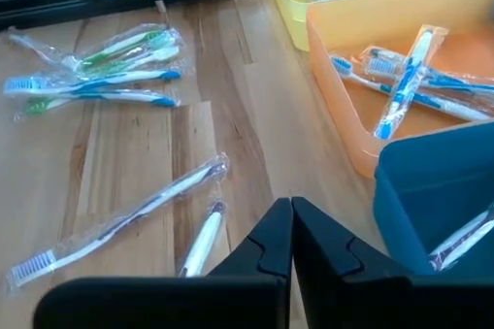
jaw tips to the blue-and-white toothbrush at (382, 65) forward along the tool axis (cm): 25
jaw tips to the orange tray at (451, 4) forward along the tool axis (cm): 29
the blue-and-white toothbrush at (382, 65) offset left or right of the fingertips (cm; positive means right): 11
the orange tray at (451, 4) side relative to gripper (left/right): right
